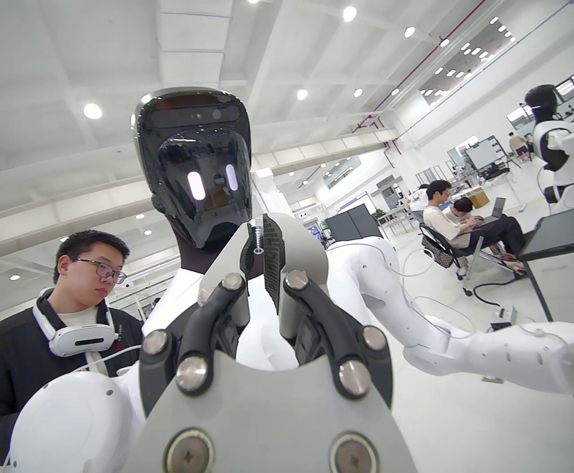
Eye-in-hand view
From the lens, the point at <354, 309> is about 263 mm away.
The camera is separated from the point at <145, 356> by 66 mm.
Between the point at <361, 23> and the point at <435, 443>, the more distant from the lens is the point at <361, 23>.
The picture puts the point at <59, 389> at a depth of 203 mm.
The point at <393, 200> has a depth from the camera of 5547 mm.
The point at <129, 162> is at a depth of 3659 mm.
